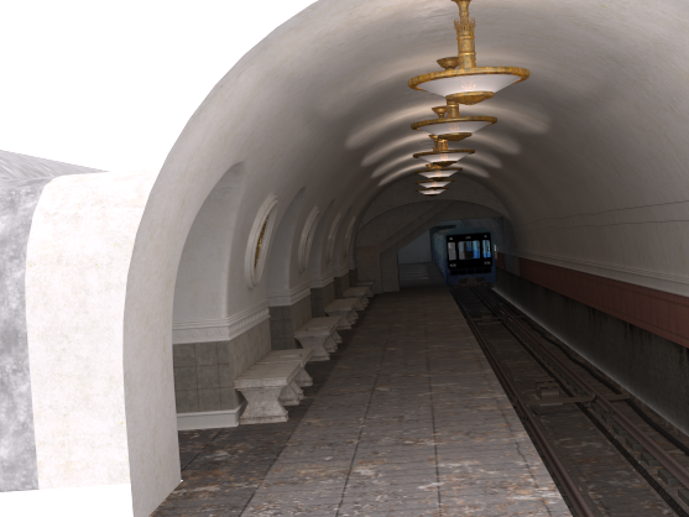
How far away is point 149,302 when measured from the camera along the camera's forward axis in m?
8.79

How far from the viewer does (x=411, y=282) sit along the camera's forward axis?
45.2 meters

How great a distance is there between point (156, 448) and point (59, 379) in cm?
141

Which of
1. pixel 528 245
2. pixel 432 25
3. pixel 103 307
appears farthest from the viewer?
pixel 528 245

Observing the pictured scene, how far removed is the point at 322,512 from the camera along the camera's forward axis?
819 cm

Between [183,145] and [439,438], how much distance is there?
418cm

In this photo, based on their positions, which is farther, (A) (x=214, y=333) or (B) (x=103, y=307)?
(A) (x=214, y=333)

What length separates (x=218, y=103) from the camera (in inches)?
332

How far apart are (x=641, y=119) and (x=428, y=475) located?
5.32m

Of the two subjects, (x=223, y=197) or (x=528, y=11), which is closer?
(x=528, y=11)

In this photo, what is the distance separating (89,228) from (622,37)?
16.7 ft

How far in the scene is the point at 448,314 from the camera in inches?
1041

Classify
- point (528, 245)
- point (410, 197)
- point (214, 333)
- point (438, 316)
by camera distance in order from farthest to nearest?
point (410, 197) → point (528, 245) → point (438, 316) → point (214, 333)

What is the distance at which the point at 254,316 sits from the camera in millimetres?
14355

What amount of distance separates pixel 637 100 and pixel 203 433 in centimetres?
594

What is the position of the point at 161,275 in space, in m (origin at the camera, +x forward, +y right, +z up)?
(9.12, -1.51, -0.14)

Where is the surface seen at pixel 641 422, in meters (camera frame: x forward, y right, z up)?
(16.17, 4.42, -2.44)

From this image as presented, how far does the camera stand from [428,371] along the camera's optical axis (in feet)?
52.3

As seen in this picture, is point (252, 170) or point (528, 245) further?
point (528, 245)

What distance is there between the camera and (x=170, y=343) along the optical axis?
31.5 feet

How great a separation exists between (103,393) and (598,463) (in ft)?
23.6

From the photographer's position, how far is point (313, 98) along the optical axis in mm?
11576

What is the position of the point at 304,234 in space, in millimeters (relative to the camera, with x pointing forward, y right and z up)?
(19421, -696, 427)
